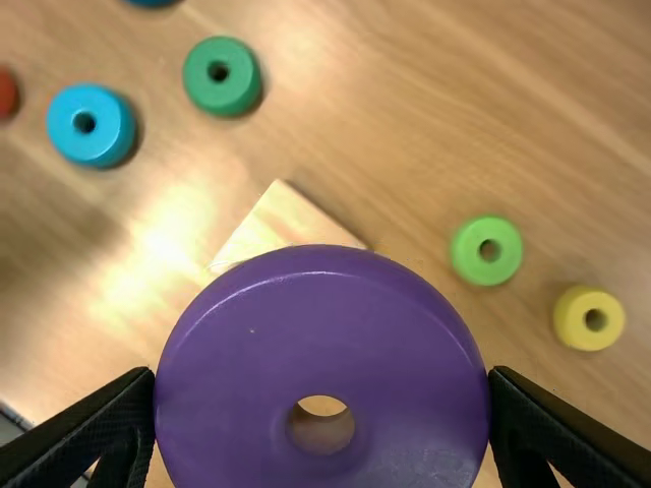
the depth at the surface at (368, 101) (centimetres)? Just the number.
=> 30.6
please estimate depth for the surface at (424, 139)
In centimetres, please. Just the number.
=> 30.6
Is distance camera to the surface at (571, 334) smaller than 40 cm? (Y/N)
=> Y
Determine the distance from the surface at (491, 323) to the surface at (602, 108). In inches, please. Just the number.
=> 7.4
